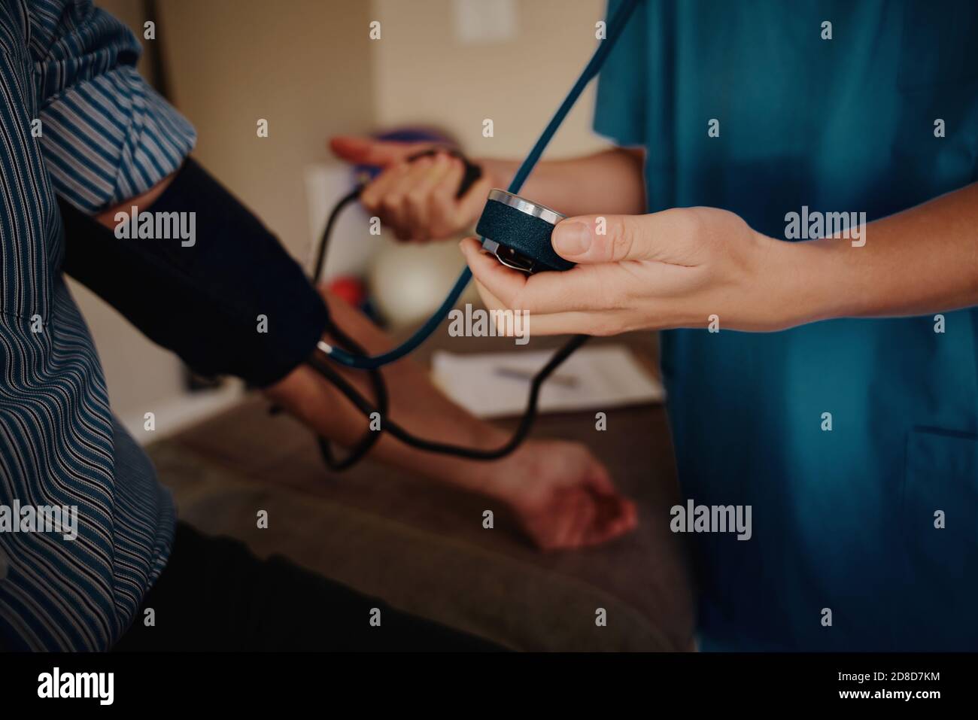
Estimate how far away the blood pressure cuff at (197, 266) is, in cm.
53.0
